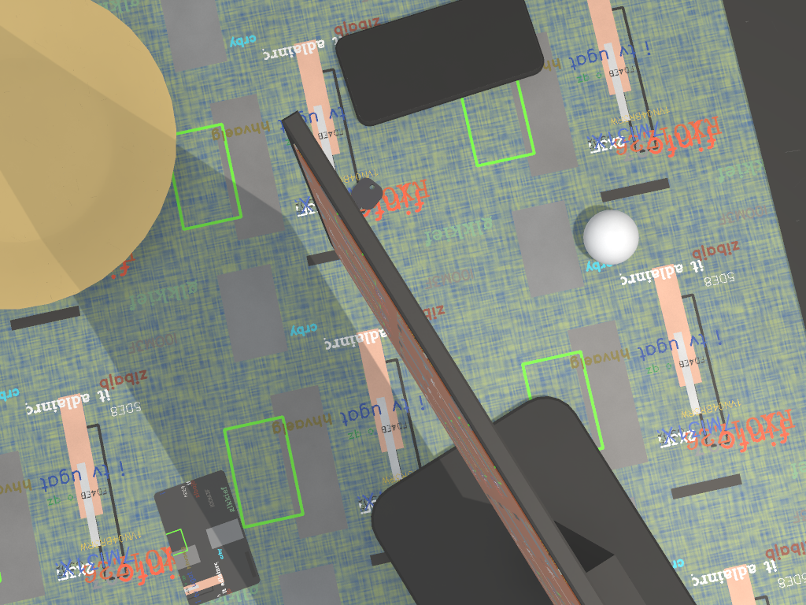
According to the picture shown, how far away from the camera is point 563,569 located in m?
0.505

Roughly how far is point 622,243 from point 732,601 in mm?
269

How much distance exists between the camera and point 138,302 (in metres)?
0.951

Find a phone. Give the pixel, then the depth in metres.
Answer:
[438,57], 0.961 metres

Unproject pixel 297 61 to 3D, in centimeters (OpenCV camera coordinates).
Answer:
(-8.0, -18.1, 96.9)

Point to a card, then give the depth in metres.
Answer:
(206,538), 0.932 metres

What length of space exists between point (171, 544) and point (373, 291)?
38.2 cm

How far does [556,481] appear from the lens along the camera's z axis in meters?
0.926

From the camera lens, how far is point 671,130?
0.963m

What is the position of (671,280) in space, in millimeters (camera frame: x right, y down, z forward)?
(199, -16, 951)

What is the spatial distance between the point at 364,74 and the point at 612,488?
13.93 inches

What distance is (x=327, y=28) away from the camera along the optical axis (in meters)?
0.972

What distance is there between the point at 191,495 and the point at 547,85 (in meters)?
0.402

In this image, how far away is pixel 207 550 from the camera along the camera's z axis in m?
0.931

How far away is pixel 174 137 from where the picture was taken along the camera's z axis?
94.0 centimetres

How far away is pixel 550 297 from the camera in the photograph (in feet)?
3.117
